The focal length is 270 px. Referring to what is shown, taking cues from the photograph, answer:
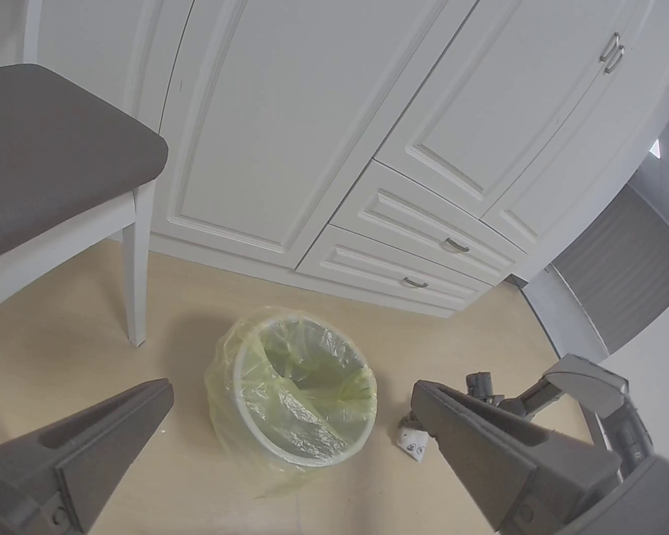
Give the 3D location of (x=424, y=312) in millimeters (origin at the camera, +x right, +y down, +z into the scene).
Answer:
(370, 182, 1071)

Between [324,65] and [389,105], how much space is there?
13.9 cm

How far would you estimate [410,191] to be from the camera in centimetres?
59.1

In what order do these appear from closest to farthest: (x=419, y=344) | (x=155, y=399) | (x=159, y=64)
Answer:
(x=155, y=399) < (x=159, y=64) < (x=419, y=344)

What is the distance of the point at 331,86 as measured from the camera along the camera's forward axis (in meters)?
0.391

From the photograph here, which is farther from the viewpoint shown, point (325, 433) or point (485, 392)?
point (485, 392)

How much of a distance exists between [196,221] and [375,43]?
1.663ft

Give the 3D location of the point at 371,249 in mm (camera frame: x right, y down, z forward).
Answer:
(99, -49, 717)

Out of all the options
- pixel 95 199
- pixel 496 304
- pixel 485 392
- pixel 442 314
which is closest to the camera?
pixel 95 199

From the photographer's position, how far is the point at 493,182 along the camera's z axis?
2.033 feet

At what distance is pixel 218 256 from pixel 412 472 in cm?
77.0

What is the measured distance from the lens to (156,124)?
36.4 cm

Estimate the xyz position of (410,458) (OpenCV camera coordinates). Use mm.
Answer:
(218, 508, 623)

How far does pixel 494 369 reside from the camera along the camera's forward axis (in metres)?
1.150

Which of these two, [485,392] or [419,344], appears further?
[419,344]

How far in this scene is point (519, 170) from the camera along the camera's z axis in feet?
1.971

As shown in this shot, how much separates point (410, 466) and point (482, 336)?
88.4 cm

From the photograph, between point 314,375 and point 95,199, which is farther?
point 314,375

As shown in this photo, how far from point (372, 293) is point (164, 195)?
67.9 cm

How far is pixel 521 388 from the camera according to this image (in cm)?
119.7

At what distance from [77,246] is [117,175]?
0.082m

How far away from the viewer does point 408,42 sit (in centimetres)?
35.3

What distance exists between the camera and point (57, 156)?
0.126m
